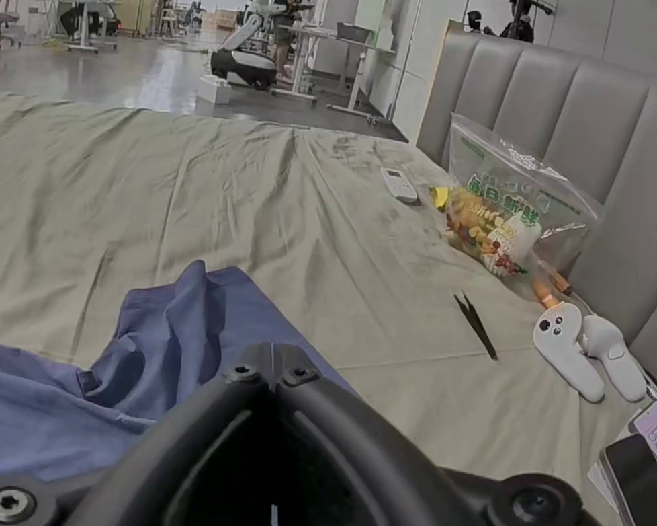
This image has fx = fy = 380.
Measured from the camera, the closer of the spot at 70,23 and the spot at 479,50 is the spot at 479,50.
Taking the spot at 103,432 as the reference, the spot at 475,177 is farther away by 27.9 centimetres.
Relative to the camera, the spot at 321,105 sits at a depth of 366.4 centimetres.
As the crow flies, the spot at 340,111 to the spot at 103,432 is 379.8 centimetres.
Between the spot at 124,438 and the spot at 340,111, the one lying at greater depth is the spot at 340,111.
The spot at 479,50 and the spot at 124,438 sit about 94.4 centimetres from each other.
